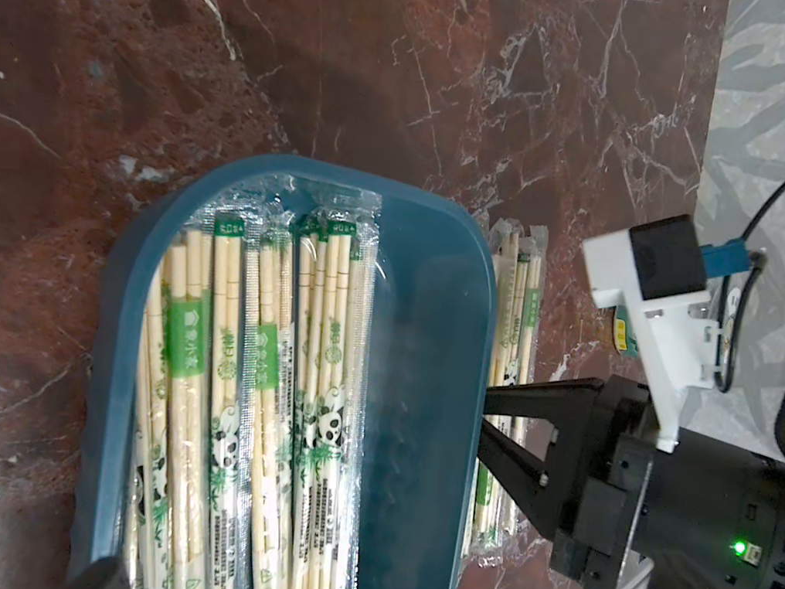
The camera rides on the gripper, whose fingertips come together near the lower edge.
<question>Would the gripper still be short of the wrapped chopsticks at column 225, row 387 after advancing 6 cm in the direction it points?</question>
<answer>Yes</answer>
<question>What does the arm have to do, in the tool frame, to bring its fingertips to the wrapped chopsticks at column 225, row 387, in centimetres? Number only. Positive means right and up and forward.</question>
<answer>(-6.4, -3.9, 10.6)</answer>
